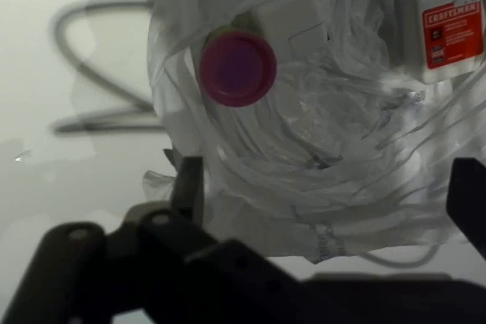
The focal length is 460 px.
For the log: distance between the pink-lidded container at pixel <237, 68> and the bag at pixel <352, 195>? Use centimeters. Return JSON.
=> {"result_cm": 15.4}
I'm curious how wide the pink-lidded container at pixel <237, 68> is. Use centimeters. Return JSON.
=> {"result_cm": 5.1}
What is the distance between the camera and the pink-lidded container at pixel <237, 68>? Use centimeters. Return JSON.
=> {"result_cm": 29.4}
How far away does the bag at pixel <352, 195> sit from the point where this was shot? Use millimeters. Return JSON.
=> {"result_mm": 372}
